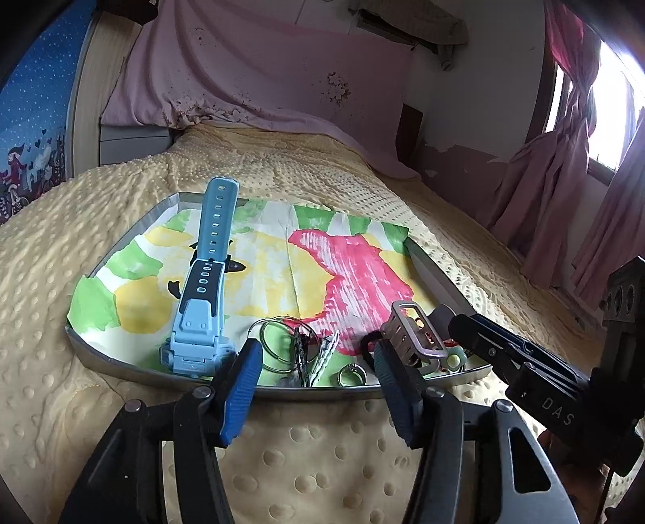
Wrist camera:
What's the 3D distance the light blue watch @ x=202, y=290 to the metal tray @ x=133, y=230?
14.4 cm.

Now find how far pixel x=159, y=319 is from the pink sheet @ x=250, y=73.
142.7 cm.

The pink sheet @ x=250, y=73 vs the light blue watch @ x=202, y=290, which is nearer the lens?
The light blue watch.

